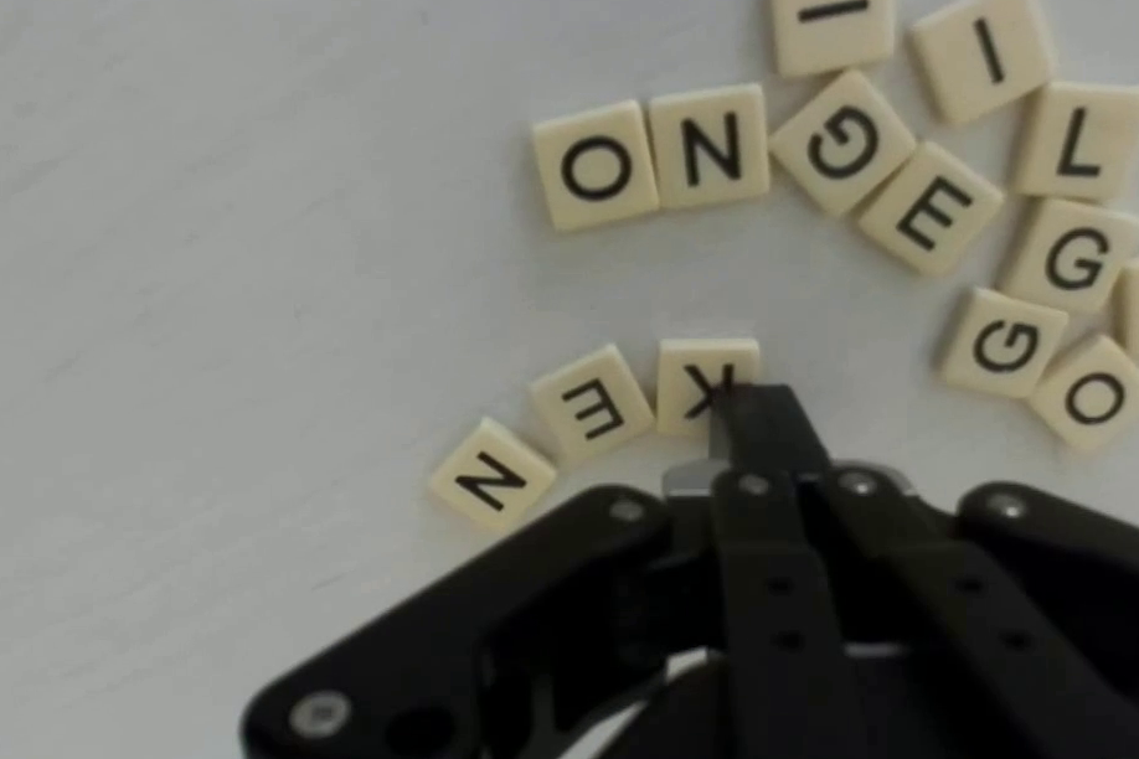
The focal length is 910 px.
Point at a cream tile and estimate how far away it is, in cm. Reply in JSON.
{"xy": [983, 41], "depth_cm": 14.6}
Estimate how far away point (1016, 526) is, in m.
0.12
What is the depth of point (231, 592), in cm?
19.4
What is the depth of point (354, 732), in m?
0.08
